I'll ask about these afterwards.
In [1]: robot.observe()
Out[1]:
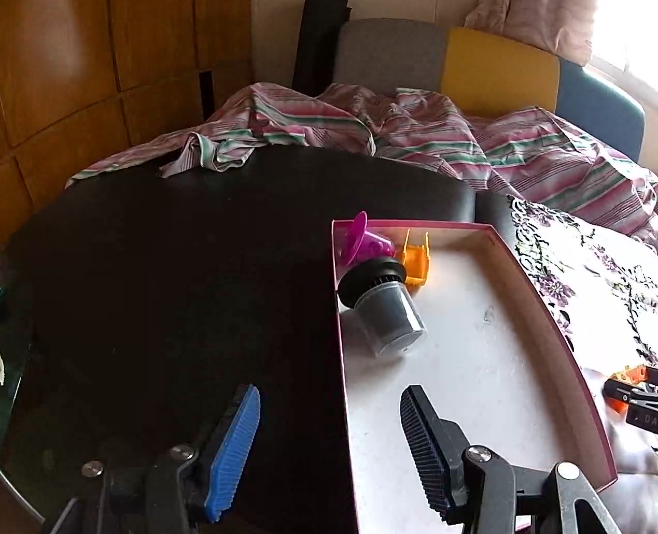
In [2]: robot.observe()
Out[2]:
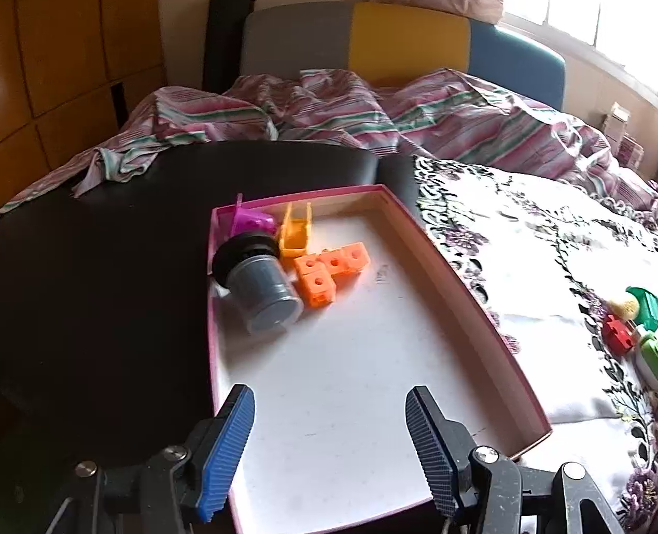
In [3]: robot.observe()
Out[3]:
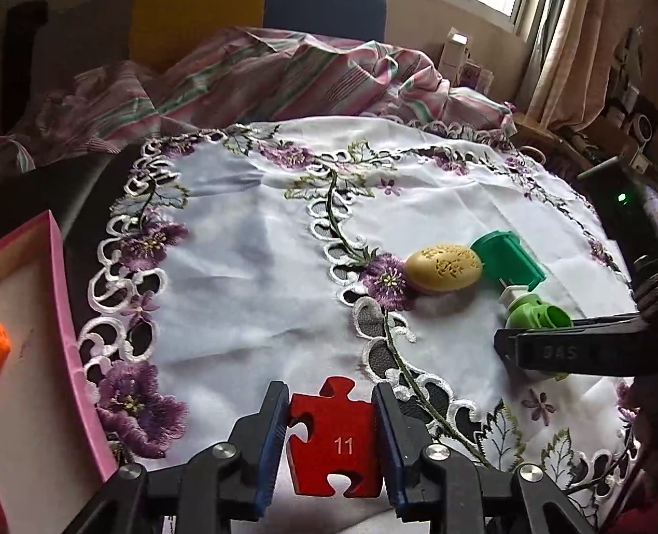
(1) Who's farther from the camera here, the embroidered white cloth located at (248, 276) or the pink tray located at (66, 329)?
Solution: The embroidered white cloth.
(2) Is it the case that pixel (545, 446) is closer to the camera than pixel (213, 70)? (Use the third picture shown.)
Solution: Yes.
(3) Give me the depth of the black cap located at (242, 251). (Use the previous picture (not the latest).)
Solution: 8.9 inches.
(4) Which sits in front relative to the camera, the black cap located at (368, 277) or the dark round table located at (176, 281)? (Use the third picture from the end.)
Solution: The black cap.
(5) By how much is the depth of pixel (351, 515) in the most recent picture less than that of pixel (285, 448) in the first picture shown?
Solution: 2.7 inches.
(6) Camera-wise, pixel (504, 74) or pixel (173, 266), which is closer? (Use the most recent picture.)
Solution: Pixel (173, 266).
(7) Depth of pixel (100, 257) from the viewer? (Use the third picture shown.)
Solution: 8.0 inches.
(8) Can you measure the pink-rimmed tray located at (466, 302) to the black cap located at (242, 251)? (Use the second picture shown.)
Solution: 6.8 inches.
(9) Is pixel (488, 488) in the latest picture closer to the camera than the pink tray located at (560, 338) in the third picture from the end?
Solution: Yes.
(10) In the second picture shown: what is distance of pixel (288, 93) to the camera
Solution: 30.0 inches.
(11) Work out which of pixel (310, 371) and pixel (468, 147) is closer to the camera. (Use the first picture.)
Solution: Pixel (310, 371).
